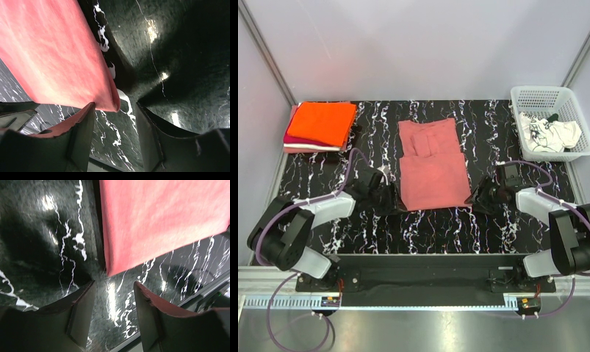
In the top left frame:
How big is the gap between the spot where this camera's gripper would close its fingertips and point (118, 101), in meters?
0.007

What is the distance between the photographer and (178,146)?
4.8cm

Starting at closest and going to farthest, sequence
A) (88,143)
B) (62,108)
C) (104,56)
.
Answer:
1. (88,143)
2. (104,56)
3. (62,108)

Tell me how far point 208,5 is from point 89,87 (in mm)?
118

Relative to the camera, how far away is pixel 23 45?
6.78 inches

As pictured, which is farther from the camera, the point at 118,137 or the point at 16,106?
the point at 16,106

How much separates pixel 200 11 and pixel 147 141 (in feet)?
0.28

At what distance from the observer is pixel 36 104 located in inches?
13.10

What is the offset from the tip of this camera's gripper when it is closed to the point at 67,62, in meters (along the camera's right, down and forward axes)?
(-0.050, -0.046, 0.000)

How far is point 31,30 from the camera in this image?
0.491 feet

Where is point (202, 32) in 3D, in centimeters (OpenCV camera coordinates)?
(5.3, -3.4, 8.5)

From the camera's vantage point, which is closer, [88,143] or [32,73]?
[88,143]

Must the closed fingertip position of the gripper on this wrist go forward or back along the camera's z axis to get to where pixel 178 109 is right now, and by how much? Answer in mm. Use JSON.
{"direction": "back", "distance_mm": 23}

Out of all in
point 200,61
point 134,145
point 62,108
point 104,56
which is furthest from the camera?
point 62,108

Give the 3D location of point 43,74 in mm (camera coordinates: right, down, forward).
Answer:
(-101, -18, 193)

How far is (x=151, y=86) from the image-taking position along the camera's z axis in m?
0.13

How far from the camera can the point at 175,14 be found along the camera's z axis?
8.8 cm

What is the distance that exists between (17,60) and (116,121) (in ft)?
0.61

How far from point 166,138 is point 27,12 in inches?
6.55

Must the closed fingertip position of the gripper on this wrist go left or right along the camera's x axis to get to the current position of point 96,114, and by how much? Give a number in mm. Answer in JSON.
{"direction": "left", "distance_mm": 29}

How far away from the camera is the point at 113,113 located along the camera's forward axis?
0.19 m

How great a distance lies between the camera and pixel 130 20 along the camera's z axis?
0.350 feet

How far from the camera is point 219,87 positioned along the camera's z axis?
0.10 m

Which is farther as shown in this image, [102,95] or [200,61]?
[102,95]

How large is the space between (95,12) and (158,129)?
10.6 cm

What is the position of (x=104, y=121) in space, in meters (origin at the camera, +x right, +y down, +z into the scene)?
(-0.018, 0.050, 0.209)

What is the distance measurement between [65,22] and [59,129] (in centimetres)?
9.1
